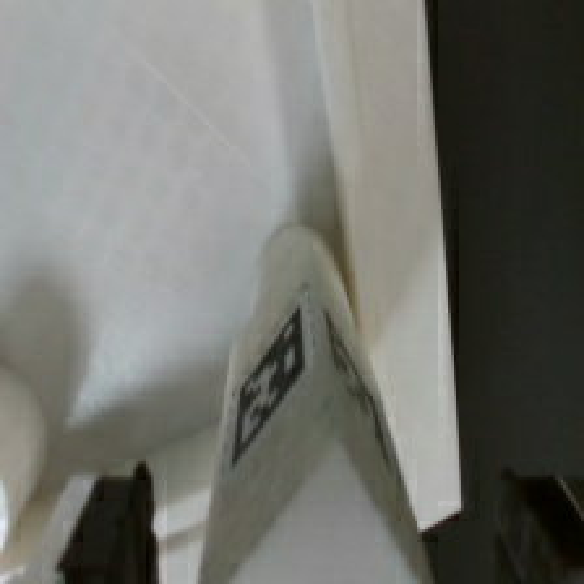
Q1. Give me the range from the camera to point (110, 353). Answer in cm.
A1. That's 15.2 centimeters.

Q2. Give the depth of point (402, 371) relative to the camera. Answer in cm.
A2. 13.1 centimeters.

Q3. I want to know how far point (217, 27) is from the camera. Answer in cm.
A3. Point (217, 27) sits about 13.4 centimeters away.

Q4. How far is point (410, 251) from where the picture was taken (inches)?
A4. 4.9 inches from the camera.

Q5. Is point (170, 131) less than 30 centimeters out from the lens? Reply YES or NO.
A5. YES

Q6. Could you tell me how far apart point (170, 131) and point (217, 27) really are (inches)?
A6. It's about 1.0 inches.

